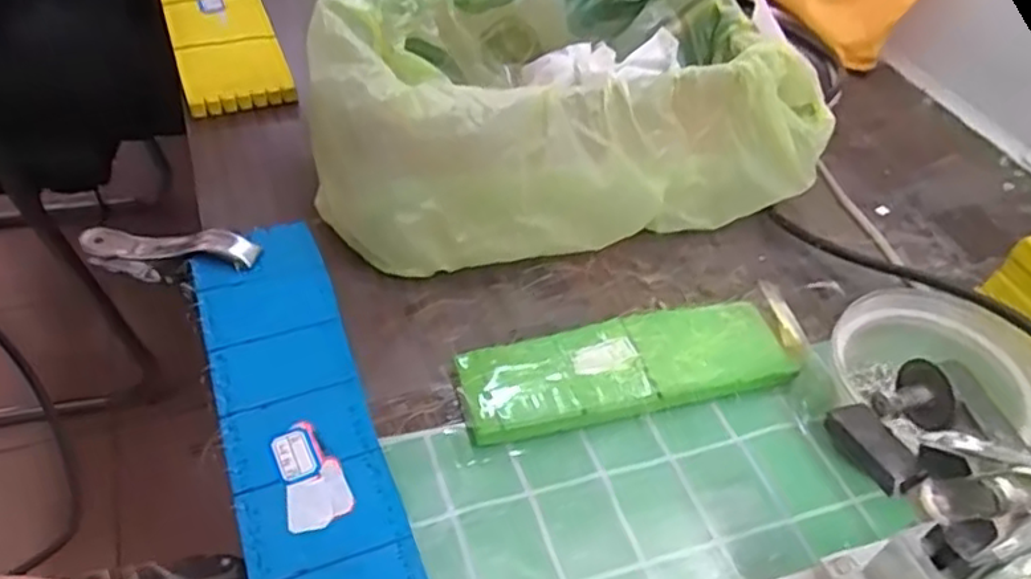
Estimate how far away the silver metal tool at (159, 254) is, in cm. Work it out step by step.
Edges: (80, 250), (259, 256)
True span parallel to the image plane ≈ 10.6 cm
Span in pixels = √((259 − 80)² + (256 − 250)²) = 179 px
Focal length ≈ 760 px
Depth = focal length × true span ÷ span in pixels = 760 × 10.6 ÷ 179 = 45.0 cm
